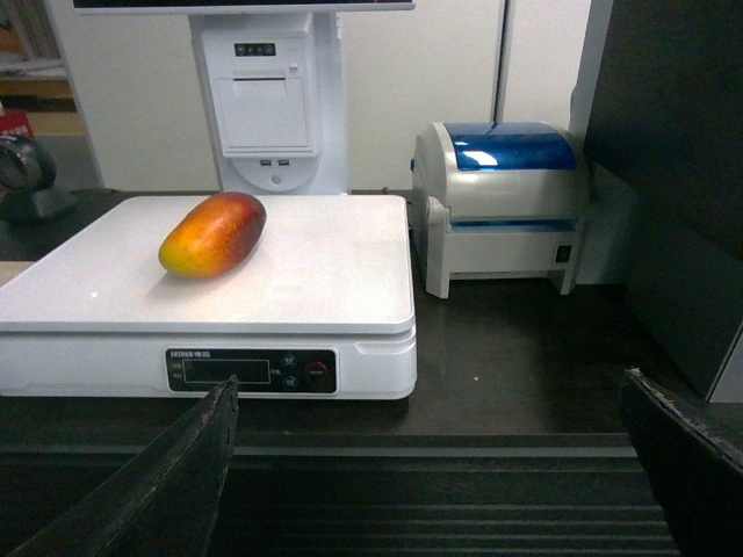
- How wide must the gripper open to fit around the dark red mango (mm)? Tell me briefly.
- Around 59 mm across.
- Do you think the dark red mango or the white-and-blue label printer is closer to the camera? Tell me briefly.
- Should be the dark red mango.
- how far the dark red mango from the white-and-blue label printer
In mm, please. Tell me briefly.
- 279 mm
